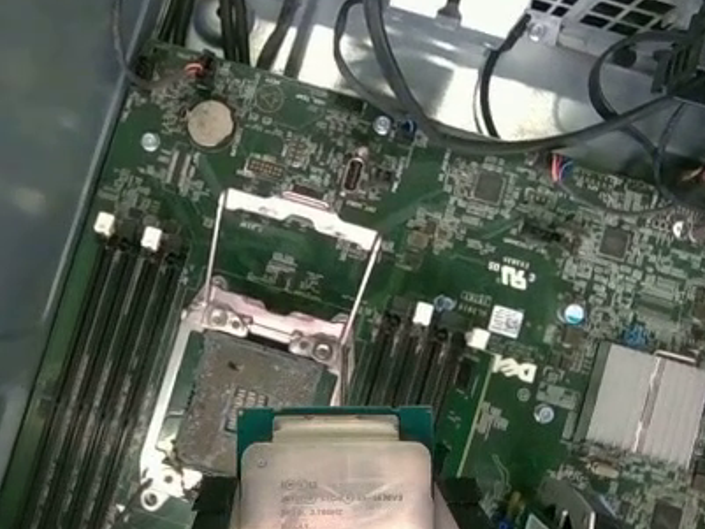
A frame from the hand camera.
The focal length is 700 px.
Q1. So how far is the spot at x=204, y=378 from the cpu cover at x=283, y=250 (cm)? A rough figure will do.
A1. about 6 cm

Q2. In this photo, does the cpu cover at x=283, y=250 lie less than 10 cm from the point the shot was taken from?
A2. no

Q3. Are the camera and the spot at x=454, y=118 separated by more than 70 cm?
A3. no

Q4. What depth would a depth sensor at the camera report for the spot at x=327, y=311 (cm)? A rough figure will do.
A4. about 30 cm

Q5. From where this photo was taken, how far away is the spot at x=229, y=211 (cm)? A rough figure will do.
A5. about 30 cm

